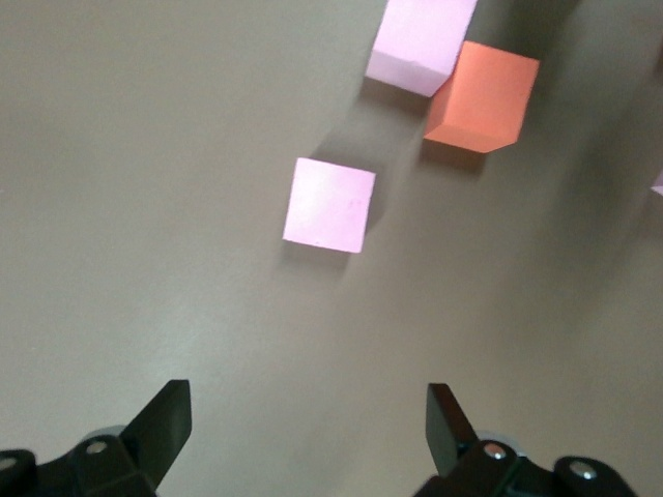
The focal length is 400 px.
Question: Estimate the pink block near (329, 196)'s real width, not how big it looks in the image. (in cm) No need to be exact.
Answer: Best guess: 6 cm.

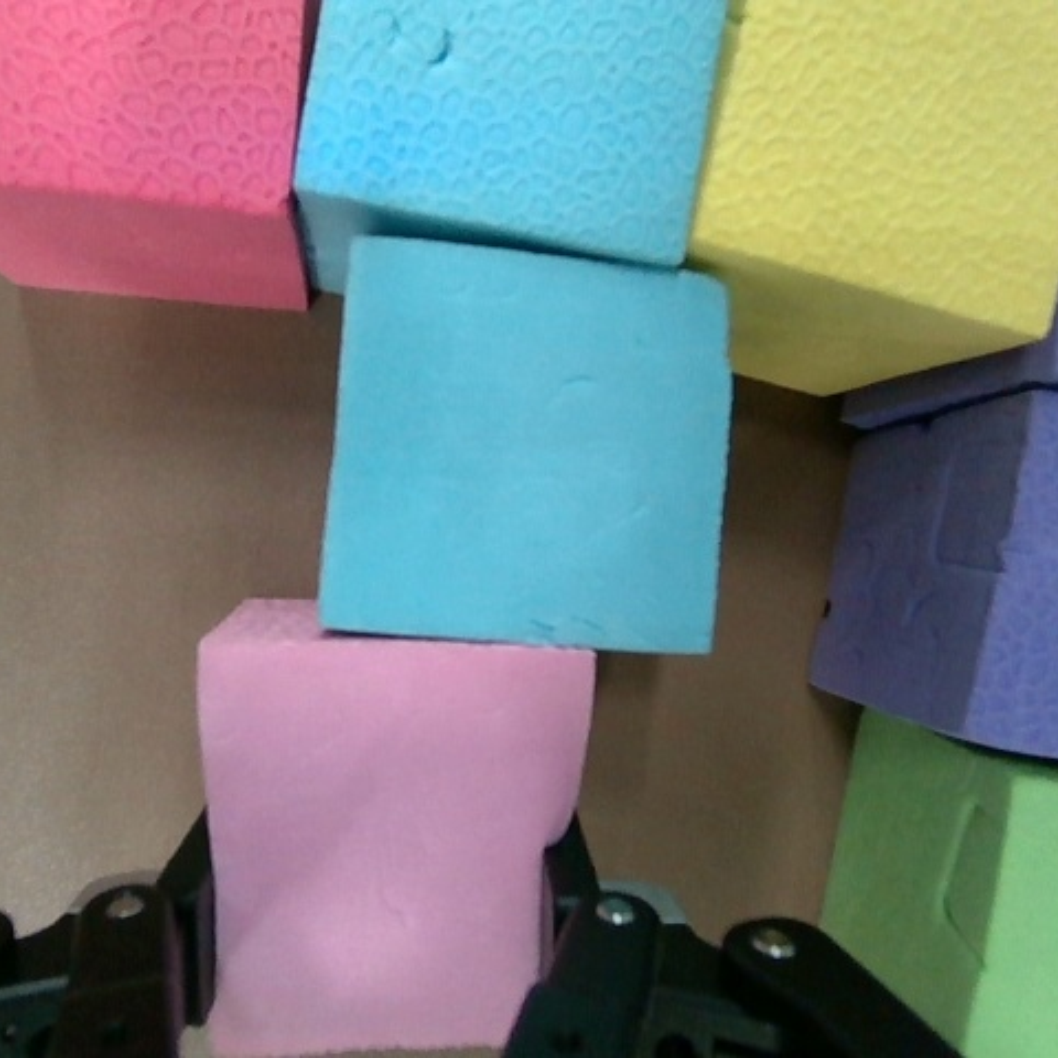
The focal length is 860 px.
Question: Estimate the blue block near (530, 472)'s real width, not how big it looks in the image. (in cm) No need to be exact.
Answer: Best guess: 6 cm.

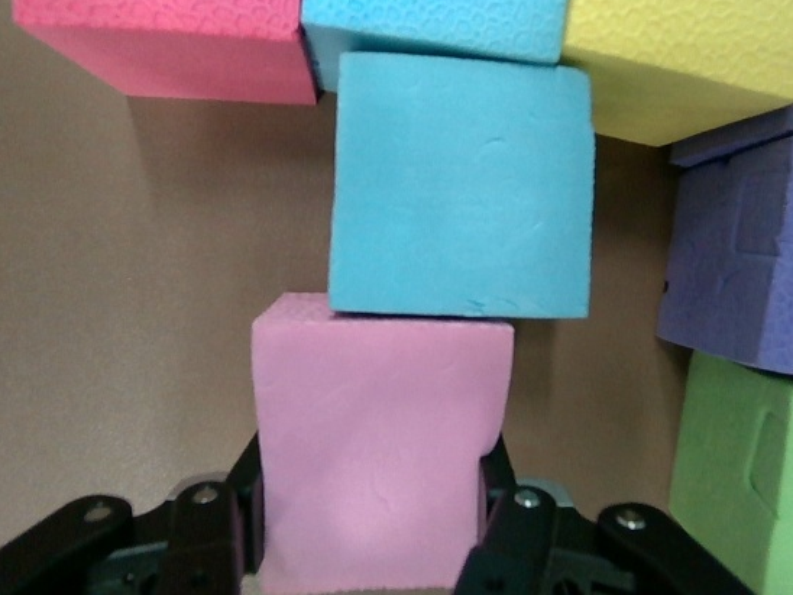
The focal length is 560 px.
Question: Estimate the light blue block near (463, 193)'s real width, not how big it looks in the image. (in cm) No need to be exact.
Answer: Best guess: 6 cm.

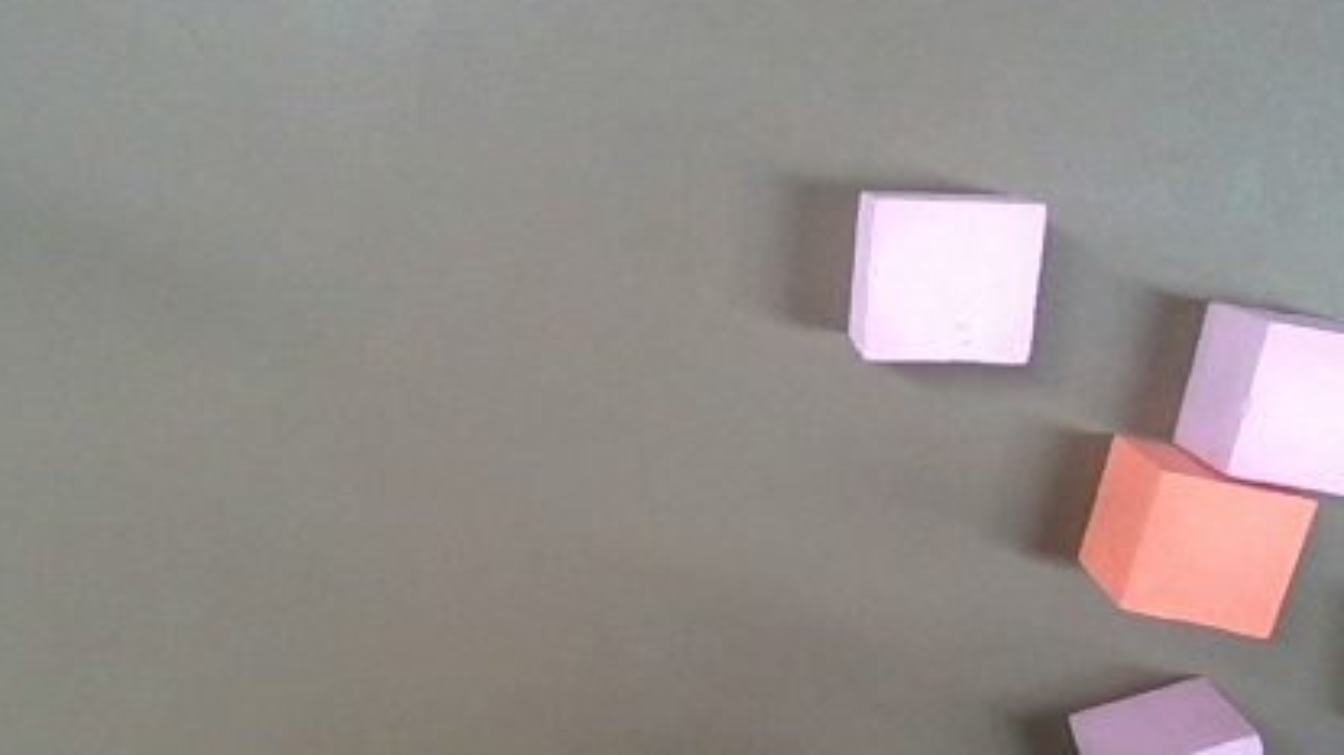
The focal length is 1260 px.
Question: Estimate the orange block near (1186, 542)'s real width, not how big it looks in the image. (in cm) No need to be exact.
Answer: Best guess: 8 cm.

